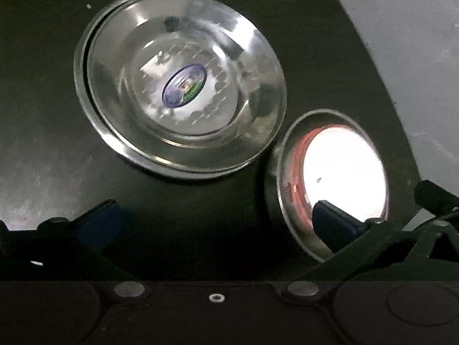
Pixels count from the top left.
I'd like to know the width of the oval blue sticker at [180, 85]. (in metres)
Around 0.025 metres
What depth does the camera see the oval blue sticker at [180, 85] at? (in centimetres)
Around 23.4 centimetres
